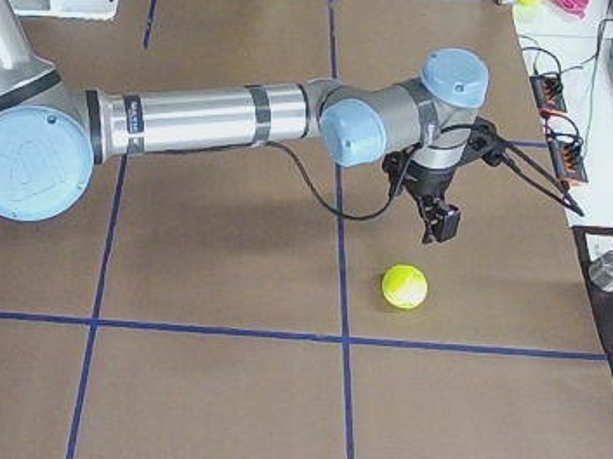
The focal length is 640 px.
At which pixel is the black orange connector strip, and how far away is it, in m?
(566, 153), 1.287 m
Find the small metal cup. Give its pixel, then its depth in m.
(612, 270), 1.087 m
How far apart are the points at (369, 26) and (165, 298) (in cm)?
74.7
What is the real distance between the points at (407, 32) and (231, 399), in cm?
85.6
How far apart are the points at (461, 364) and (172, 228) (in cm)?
50.8
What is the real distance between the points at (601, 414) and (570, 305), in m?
0.167
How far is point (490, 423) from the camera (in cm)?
93.7
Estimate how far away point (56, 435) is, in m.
0.931
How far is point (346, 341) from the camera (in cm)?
100.6
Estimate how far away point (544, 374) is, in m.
0.976
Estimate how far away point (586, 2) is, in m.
1.580
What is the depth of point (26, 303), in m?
1.040
